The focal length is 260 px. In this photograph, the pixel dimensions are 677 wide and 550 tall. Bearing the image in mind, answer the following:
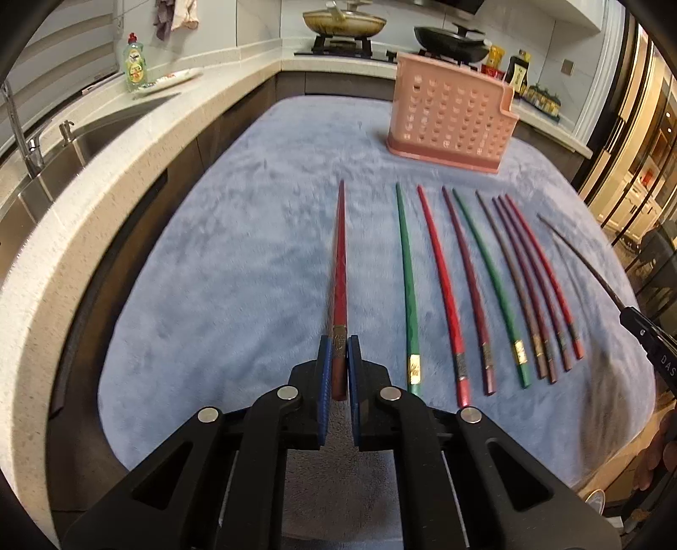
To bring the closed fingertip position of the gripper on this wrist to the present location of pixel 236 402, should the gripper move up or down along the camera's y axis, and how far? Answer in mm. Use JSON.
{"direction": "down", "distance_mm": 46}

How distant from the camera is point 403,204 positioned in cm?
26.2

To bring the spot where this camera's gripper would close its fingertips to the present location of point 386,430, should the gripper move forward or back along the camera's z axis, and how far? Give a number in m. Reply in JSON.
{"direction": "back", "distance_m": 0.071}

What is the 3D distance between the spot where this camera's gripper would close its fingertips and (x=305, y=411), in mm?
65

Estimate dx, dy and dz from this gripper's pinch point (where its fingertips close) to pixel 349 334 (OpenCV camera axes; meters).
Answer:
(0.007, 0.006, 0.046)

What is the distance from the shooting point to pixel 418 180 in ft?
0.96

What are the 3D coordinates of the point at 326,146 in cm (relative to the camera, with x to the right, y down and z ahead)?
(-1.8, -17.8, 33.1)

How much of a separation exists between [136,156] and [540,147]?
3.965 feet

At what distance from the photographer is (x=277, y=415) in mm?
60

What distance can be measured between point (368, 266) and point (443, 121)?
0.23m

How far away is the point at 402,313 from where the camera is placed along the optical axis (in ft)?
0.62

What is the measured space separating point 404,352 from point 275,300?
99mm

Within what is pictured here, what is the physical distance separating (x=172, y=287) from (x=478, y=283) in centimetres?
26.4

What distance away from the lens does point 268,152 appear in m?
0.32

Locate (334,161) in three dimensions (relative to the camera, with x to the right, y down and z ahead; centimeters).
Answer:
(-0.7, -14.2, 30.6)

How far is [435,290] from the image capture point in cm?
20.2

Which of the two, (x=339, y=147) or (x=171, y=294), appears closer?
(x=171, y=294)

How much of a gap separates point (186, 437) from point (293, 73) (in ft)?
2.87

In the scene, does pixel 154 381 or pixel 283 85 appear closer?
pixel 154 381

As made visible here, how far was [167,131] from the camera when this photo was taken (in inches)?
8.79

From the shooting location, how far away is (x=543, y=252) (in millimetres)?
242

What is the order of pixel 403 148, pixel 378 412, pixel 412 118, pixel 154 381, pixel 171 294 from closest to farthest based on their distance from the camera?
pixel 378 412 < pixel 154 381 < pixel 171 294 < pixel 412 118 < pixel 403 148

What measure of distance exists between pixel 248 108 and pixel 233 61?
343 mm

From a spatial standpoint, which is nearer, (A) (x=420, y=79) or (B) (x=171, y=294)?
(B) (x=171, y=294)

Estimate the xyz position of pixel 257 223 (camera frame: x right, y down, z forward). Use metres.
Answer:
(-0.077, -0.048, 0.232)

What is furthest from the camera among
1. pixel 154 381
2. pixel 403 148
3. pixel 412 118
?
pixel 403 148

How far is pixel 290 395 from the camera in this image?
0.224 ft
